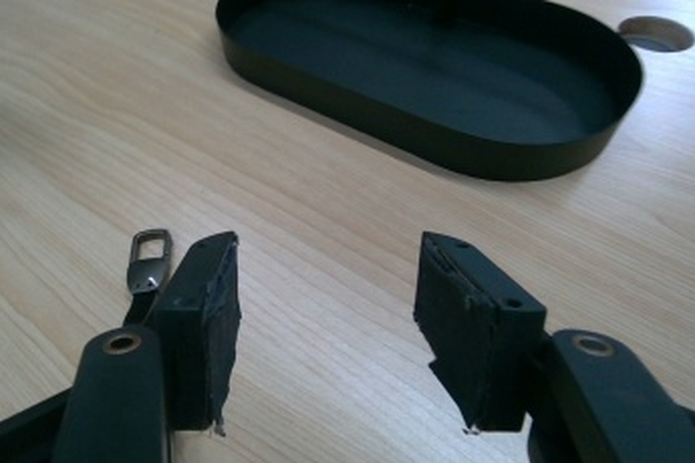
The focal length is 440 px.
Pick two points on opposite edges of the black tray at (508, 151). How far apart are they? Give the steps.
True size ≈ 23.2 cm
Edges: (264, 90), (639, 90)
Size in pixels = 639 − 264 = 375 px
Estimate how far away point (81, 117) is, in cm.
31.6
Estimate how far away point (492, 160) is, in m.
0.243
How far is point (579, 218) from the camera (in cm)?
23.6
